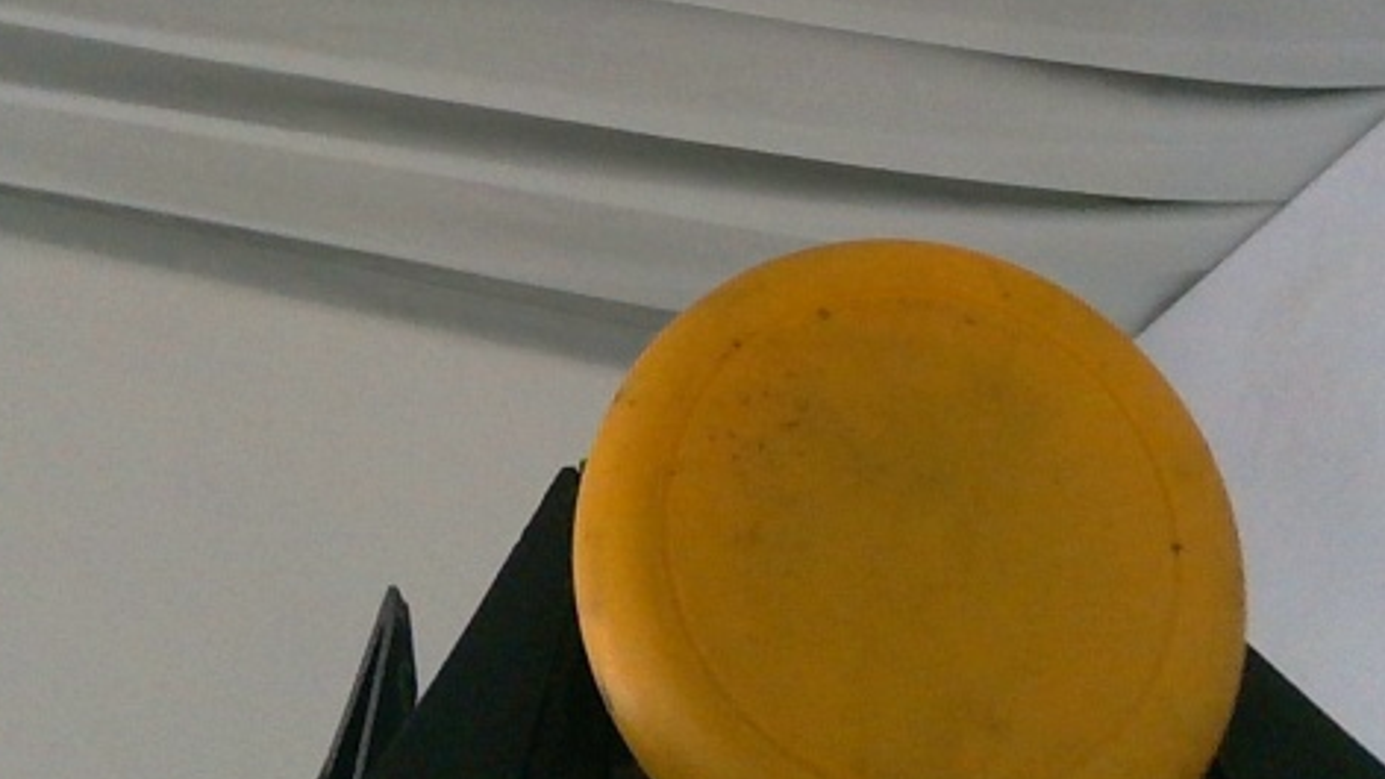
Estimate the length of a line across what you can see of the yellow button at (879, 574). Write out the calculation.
Physical size ~ 3.8 cm
Edges: (577, 574), (1239, 574)
Size in pixels = 1239 - 577 = 662 px
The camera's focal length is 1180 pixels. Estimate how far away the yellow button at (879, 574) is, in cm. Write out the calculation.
Distance = focal length * physical size / size in pixels = 1180 * 3.8 / 662 = 6.8 cm
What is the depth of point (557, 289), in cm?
88.9
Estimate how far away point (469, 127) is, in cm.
66.4
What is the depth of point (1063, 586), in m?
0.07
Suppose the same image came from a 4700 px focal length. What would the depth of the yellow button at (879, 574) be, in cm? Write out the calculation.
Distance = focal length * physical size / size in pixels = 4700 * 3.8 / 662 = 27.0 cm
